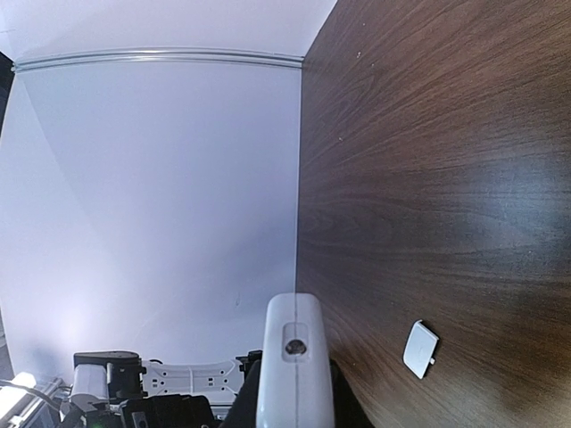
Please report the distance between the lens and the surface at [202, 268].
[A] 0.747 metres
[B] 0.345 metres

A

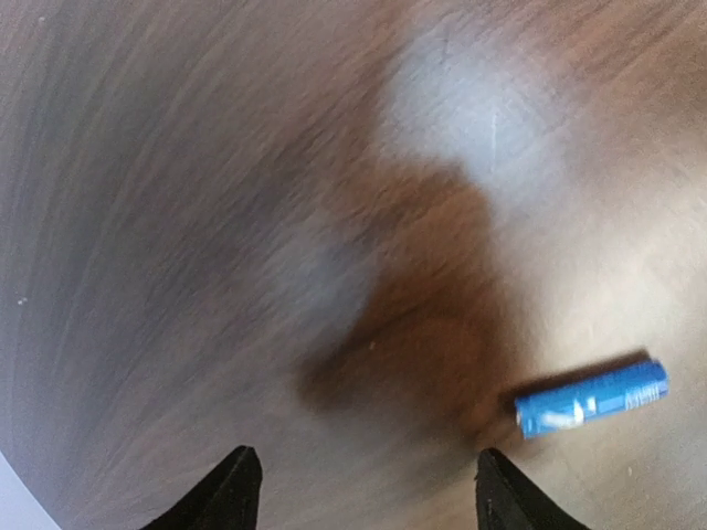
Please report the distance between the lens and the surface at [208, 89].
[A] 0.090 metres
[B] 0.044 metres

A

